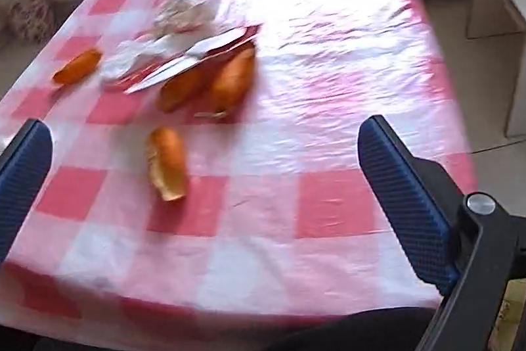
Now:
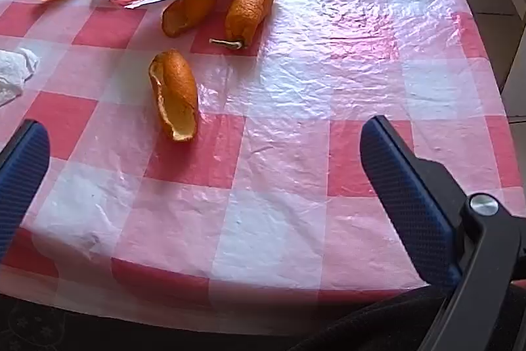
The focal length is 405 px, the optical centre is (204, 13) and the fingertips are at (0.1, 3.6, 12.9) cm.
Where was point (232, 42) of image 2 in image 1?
[216, 113]
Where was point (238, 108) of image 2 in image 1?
[221, 169]
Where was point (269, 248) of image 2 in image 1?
[243, 283]
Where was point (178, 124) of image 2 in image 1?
[170, 186]
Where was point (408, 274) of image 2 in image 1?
[363, 300]
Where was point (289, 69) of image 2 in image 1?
[266, 132]
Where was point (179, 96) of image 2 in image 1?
[170, 164]
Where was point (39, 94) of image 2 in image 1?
[59, 168]
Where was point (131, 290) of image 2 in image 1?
[138, 324]
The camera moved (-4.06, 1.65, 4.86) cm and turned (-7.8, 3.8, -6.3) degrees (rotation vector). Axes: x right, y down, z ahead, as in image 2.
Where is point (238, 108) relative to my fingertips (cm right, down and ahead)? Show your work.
In image 1: (221, 169)
Lens distortion: small
With the camera's turn undone = (221, 169) rotated by (7.8, -3.8, 6.3) degrees = (180, 108)
Disparity in x = 180 - 238 = -58 px
Pixels from centre = 180 - 204 = -24 px
Depth = (focal length × move right - pixels from centre × move ahead) / disparity = (405 × (-4.06) - (-24) × 4.86) / (-58) = (-1644.3 - (-116.64)) / (-58) = -1527.66 / (-58) = 26.3 cm
Right of the camera ≈ 2.2 cm
Down from the camera ≈ 6.3 cm
Offset = (right, down, depth) - fingertips = (2.2, 6.3, 26.3) - (0.1, 3.6, 12.9) = (2.1, 2.7, 13.4) cm
Would closing now pinch that exact spot? no
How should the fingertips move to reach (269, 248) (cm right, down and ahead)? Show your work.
In image 1: (243, 283)
Lens distortion: too large to triangulate
Depth ≈ 18.2 cm
Right of the camera ≈ 3.3 cm
Down from the camera ≈ 12.1 cm
Offset = (right, down, depth) - fingertips = (3.3, 12.1, 18.2) - (0.1, 3.6, 12.9) = (3.2, 8.5, 5.3) cm
Would closing now pinch that exact spot? no
